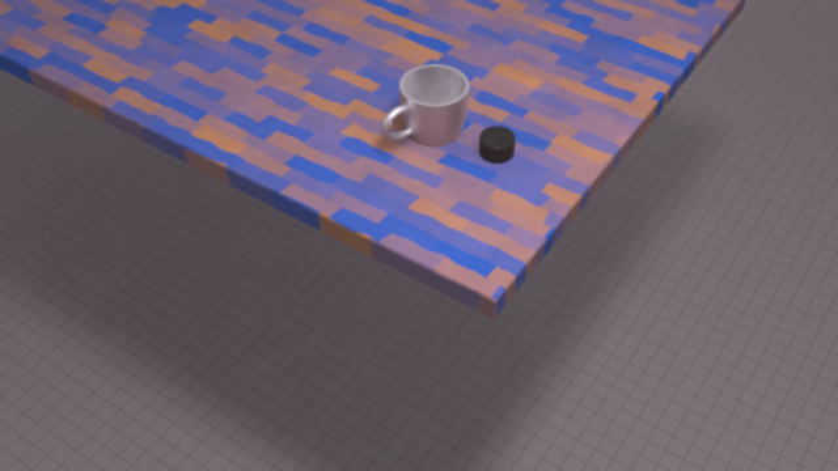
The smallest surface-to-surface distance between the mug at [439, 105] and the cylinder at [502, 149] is 2.6 cm.
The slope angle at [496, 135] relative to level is 0°.
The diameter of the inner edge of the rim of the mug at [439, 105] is 7.2 cm.
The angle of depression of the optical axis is 46°.
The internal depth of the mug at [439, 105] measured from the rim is 6.1 cm.
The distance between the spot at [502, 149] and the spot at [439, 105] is 8.9 cm.
